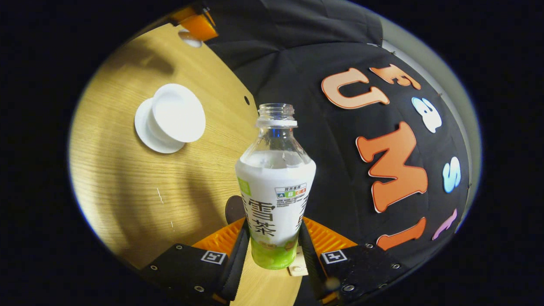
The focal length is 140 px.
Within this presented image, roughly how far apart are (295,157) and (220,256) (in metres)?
0.092

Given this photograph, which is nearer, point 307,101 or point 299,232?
point 299,232

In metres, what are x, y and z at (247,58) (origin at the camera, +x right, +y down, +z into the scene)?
(-0.149, -0.649, 0.645)

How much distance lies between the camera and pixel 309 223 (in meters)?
0.117

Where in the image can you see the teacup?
(178, 113)

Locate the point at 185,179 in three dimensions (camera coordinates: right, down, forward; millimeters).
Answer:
(-143, 47, 192)

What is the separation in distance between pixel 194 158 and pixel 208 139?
0.079 metres

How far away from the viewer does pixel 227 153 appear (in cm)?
35.2

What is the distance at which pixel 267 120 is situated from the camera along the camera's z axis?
0.292 ft

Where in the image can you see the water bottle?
(276, 184)

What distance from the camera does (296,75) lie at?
607 mm

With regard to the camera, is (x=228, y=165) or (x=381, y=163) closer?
(x=228, y=165)

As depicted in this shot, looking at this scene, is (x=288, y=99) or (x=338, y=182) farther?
(x=288, y=99)

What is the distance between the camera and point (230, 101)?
48.2 cm

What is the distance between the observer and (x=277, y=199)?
8.0cm

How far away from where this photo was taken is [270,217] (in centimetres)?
8.5

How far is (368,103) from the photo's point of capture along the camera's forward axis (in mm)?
466

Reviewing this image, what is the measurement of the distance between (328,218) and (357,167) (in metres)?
0.250

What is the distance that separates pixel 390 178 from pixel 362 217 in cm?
19.8
